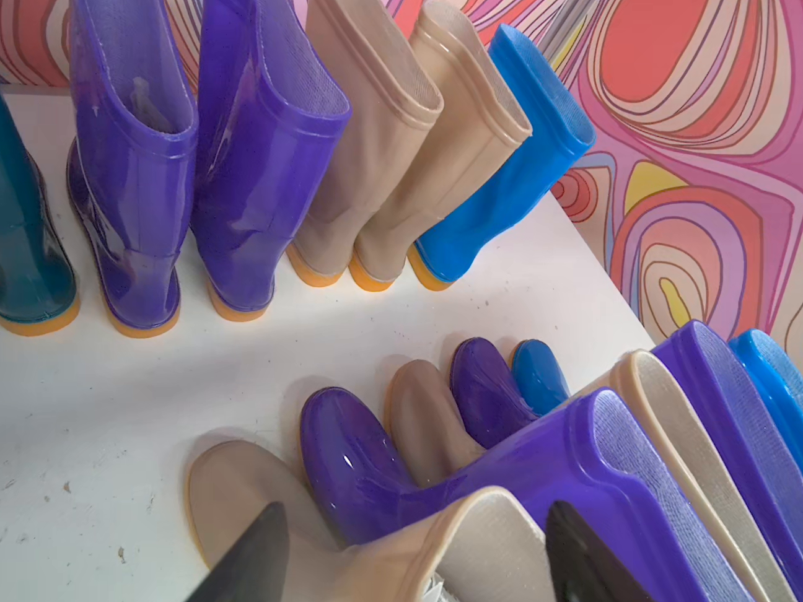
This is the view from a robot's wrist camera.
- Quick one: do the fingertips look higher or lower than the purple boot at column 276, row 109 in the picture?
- lower
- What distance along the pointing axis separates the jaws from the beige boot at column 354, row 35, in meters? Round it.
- 0.28 meters
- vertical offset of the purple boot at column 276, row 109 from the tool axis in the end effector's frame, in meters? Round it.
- up: 0.07 meters
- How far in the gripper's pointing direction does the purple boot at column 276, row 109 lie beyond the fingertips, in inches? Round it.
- 7 inches
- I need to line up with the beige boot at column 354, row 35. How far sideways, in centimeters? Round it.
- left: 4 centimeters
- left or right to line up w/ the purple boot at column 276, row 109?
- left
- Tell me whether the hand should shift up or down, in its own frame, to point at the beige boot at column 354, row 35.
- up
